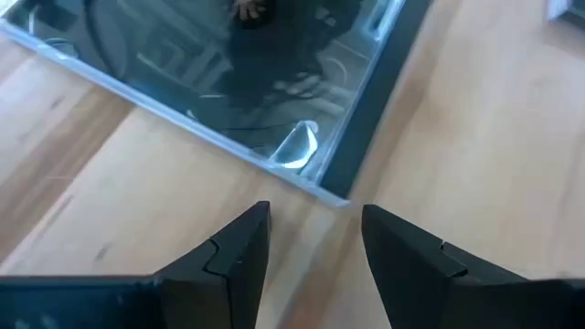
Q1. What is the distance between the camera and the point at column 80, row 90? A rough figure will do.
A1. about 11 centimeters

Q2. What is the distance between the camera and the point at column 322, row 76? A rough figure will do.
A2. about 13 centimeters

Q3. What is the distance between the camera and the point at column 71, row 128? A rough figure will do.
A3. about 11 centimeters

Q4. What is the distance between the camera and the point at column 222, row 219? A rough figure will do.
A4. about 11 centimeters

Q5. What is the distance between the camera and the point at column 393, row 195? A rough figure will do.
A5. about 12 centimeters

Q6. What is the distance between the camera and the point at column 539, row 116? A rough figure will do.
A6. about 14 centimeters

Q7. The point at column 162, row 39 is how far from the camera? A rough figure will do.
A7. about 12 centimeters

